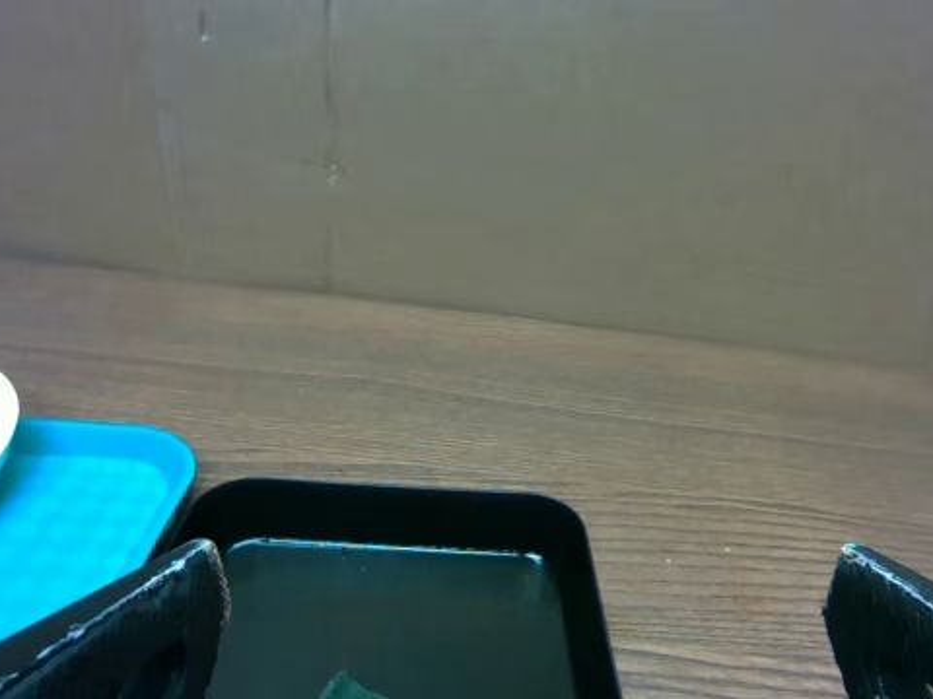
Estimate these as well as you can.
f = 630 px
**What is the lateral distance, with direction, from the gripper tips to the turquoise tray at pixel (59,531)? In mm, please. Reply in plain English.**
Approximately 235 millimeters left.

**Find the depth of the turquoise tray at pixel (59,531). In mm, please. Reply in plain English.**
Roughly 314 millimeters.

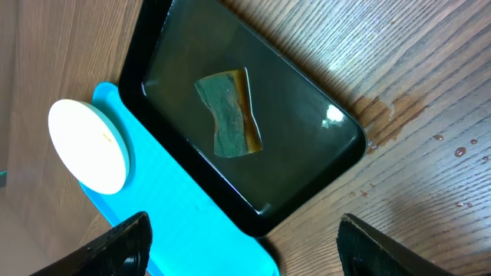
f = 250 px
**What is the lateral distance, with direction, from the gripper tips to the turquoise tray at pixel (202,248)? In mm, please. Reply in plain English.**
Approximately 69 millimeters left.

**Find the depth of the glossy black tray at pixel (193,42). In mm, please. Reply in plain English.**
Roughly 294 millimeters.

